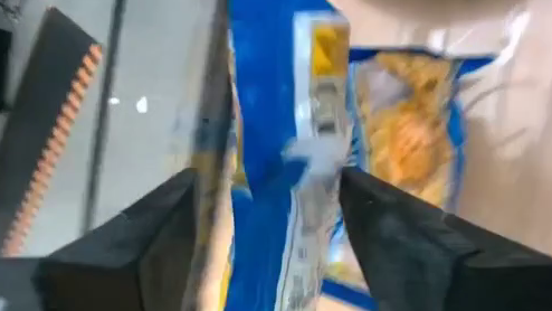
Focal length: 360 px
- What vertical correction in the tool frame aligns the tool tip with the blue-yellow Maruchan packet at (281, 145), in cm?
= up by 1.8
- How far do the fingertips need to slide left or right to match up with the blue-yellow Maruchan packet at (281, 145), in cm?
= right by 0.1
